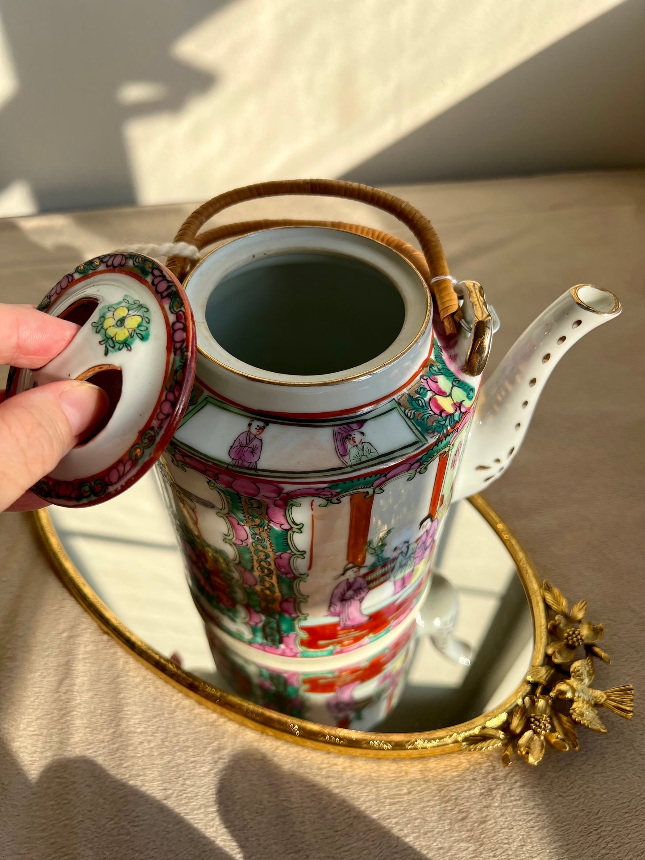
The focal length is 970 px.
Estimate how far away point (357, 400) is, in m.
0.301
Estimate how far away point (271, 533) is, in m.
0.311
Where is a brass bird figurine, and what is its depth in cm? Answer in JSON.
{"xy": [592, 696], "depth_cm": 37.6}
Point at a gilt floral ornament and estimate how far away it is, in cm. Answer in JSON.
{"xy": [556, 692], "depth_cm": 37.2}
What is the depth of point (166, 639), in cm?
40.4
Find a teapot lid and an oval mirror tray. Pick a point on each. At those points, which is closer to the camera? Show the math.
Teapot lid: at (122, 366), depth ≈ 29.0 cm
Oval mirror tray: at (436, 673), depth ≈ 39.9 cm
Compare the depths: 29.0 < 39.9
Closer: teapot lid
